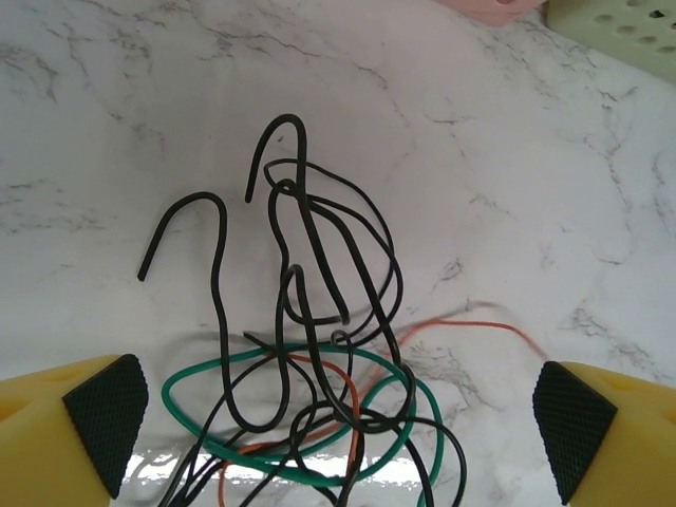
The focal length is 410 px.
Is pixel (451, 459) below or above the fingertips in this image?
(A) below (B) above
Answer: (A) below
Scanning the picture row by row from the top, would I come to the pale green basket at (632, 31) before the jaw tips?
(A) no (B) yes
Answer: (B) yes
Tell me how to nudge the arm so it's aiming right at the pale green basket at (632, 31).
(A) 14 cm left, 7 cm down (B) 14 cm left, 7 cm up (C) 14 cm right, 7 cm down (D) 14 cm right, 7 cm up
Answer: (D) 14 cm right, 7 cm up
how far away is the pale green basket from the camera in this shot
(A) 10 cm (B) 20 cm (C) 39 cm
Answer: (B) 20 cm
